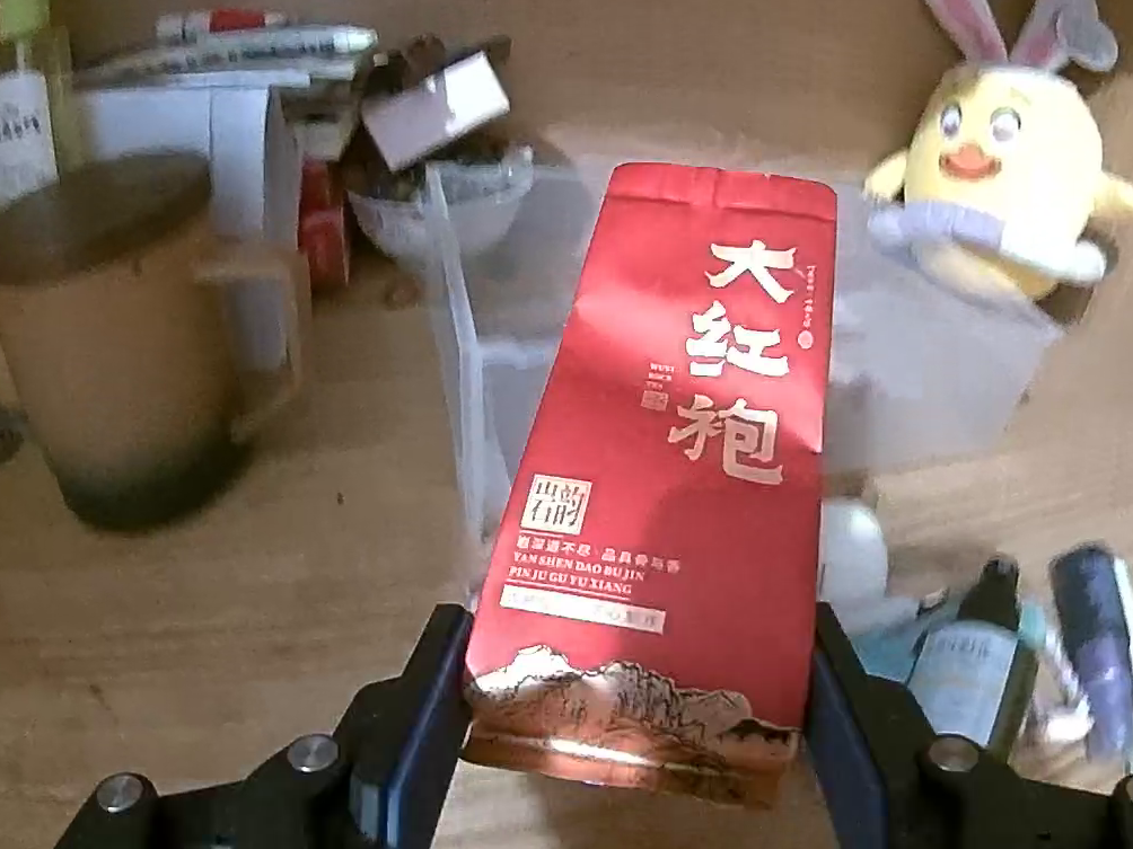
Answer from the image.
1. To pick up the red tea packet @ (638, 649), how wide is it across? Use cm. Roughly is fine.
5
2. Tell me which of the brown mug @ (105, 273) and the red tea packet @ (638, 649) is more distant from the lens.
brown mug
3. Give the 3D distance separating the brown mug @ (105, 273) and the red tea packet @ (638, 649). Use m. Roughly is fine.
0.18
